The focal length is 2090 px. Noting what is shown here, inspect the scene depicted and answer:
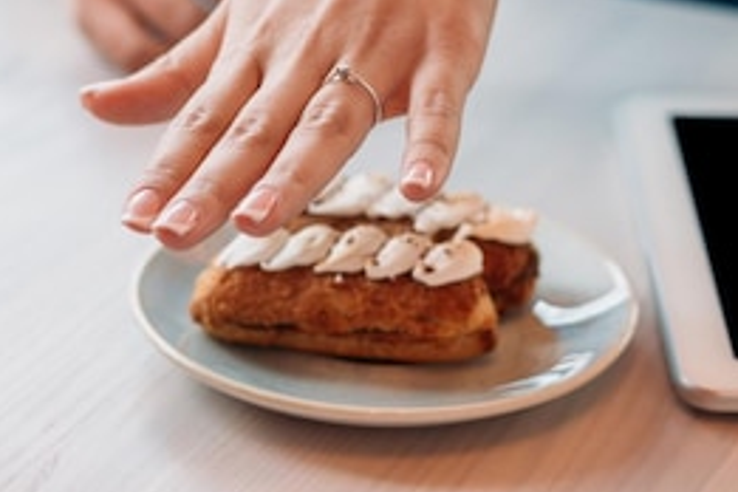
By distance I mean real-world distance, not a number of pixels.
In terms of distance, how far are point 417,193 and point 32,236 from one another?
0.22m

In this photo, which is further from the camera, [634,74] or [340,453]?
[634,74]

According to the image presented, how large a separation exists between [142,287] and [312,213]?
0.25 feet

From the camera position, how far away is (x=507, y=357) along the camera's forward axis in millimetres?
815

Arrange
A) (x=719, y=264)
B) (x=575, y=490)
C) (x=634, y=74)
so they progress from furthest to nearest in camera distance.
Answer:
(x=634, y=74) → (x=719, y=264) → (x=575, y=490)

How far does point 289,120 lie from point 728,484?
216mm

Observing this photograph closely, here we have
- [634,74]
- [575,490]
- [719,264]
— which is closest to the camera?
[575,490]

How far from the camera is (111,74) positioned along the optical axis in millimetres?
1109

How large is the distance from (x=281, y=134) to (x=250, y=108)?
2 cm

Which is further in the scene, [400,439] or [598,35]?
[598,35]

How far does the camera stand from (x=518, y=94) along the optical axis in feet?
3.61

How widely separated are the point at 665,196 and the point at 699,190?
2 centimetres

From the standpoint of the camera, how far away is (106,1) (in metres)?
1.13

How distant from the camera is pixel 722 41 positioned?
3.92 feet

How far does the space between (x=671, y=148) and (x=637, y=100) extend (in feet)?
0.21

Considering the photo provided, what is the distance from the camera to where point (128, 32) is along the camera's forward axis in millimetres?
1115

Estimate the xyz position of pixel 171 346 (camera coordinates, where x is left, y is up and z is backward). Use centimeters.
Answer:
(8, -4, -80)

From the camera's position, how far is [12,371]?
82cm

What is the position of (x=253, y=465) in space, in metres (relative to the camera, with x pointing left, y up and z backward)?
(0.04, -0.08, -0.77)

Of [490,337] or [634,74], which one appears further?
[634,74]

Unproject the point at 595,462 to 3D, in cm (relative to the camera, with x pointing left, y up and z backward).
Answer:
(-8, -8, -78)

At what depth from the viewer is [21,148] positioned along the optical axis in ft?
3.34

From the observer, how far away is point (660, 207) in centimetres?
95
